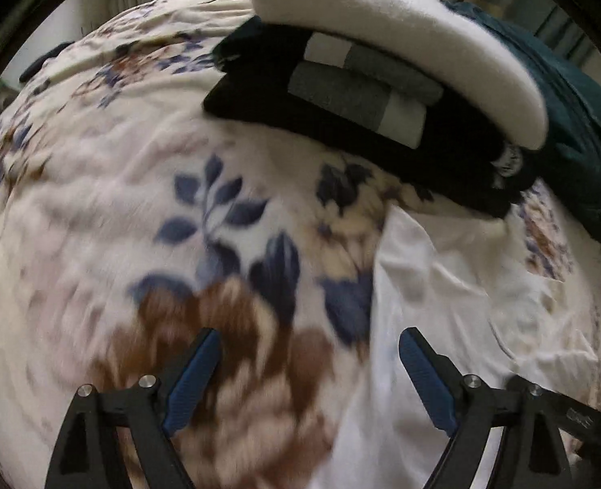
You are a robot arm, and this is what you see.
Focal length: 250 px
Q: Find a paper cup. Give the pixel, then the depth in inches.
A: not in the image
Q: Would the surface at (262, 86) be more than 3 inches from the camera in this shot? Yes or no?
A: yes
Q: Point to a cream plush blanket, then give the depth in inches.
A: (103, 211), 4 inches
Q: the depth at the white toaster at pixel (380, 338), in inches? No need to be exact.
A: not in this picture
